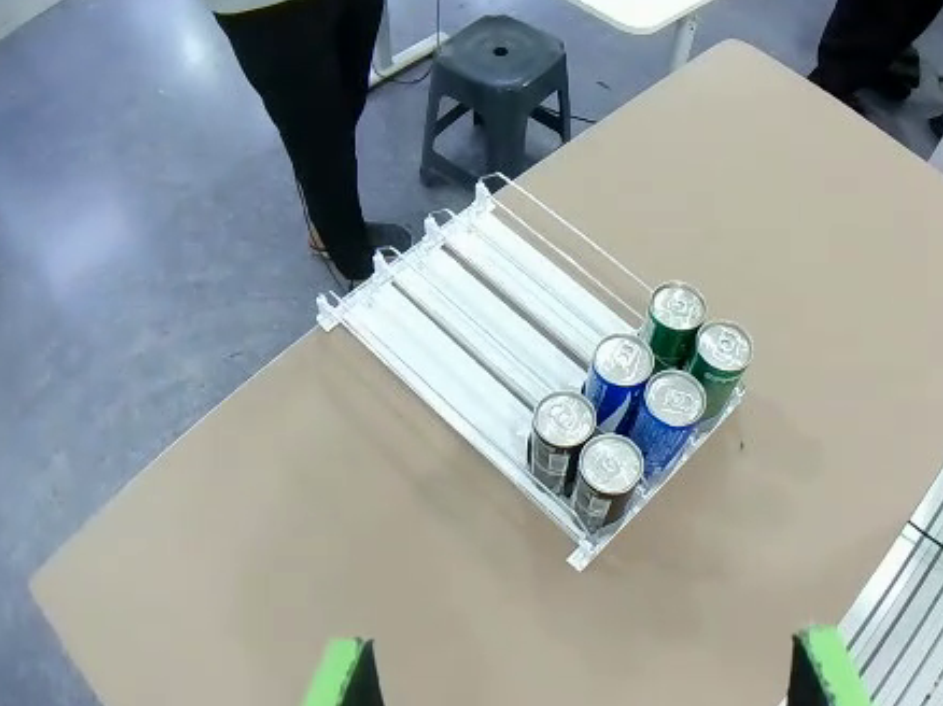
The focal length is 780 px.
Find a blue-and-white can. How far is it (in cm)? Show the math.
Location: (623, 362)
Edge pixels: (587, 374), (643, 392)
Span in pixels = √((643 - 587)² + (392 - 374)²) = 59 px
Real span ≈ 4.8 cm
Distance = focal length · real span / span in pixels = 780 · 4.8 / 59 = 63.5 cm
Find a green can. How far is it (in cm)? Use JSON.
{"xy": [720, 362], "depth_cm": 64.9}
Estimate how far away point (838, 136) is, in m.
1.01
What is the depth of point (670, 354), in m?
0.69
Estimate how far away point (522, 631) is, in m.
0.67
